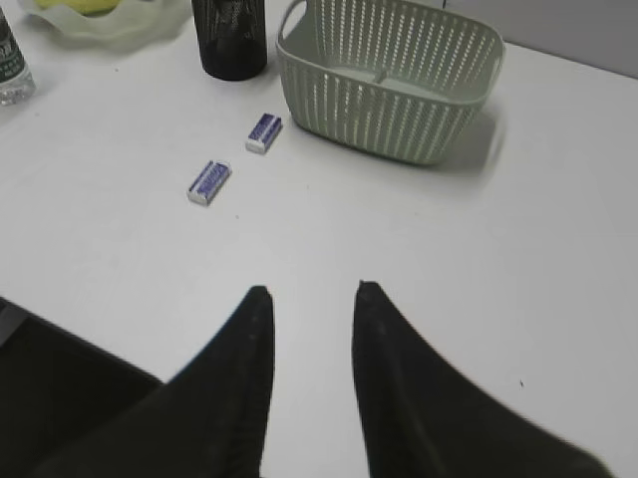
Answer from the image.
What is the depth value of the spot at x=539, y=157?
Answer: It's about 506 millimeters away.
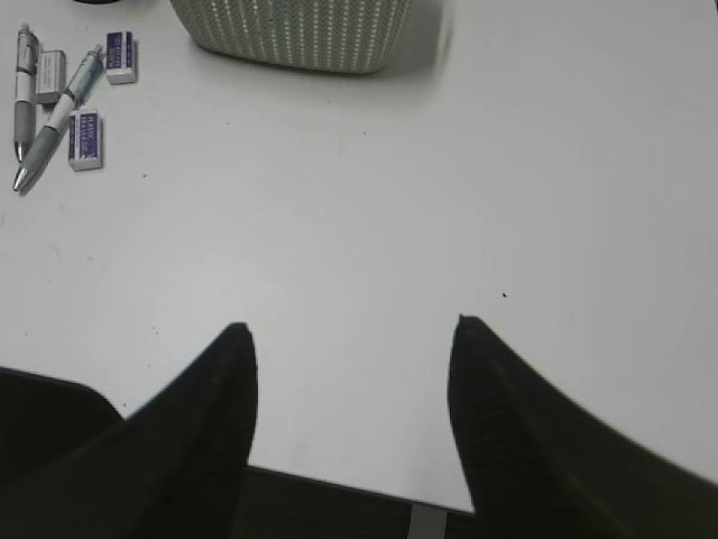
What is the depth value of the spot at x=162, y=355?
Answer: It's about 335 millimeters away.
